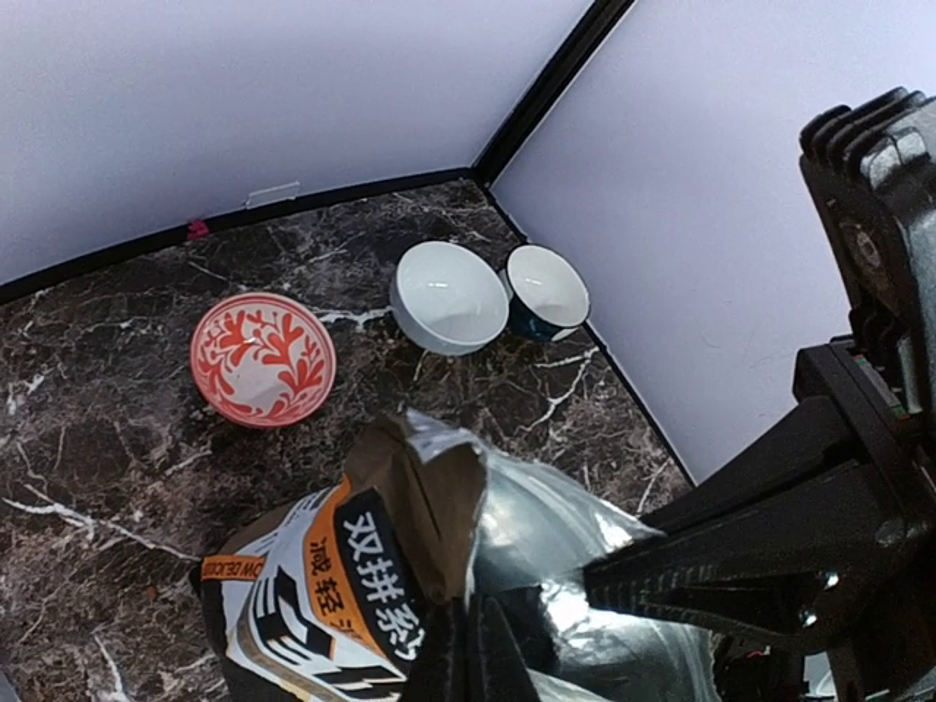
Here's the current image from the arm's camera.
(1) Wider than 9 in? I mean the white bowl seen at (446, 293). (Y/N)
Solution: N
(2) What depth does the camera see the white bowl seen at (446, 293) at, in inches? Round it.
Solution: roughly 20 in
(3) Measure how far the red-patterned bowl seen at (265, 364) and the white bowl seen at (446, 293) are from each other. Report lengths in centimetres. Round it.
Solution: roughly 20 cm
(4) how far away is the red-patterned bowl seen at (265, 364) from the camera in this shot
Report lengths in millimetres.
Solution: roughly 404 mm
